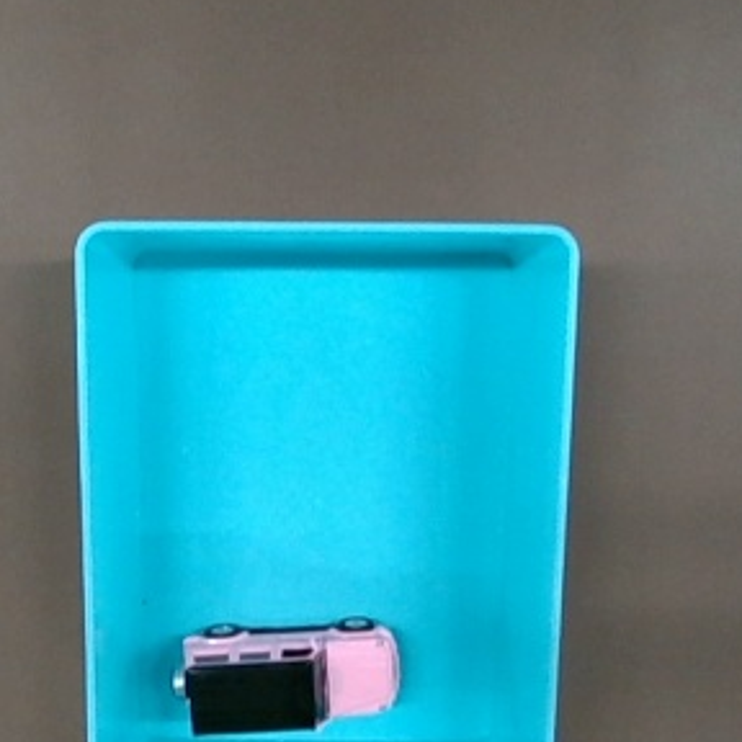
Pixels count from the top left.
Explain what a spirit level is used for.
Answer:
It is used to check whether a surface is perfectly horizontal or vertical.
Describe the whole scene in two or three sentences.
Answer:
A bright blue, rounded-corner tray sits on a plain brownish-grey surface, with its near end cut off by the bottom of the picture. Inside it, near the bottom of the view, is a small pink toy car with a black roof. The rest of the visible tray is empty.
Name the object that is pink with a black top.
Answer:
A toy car
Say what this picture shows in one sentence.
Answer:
A pink and black toy vehicle lies in a bright blue tray on a brownish-grey surface.
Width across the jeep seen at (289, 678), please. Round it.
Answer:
roughly 6 cm
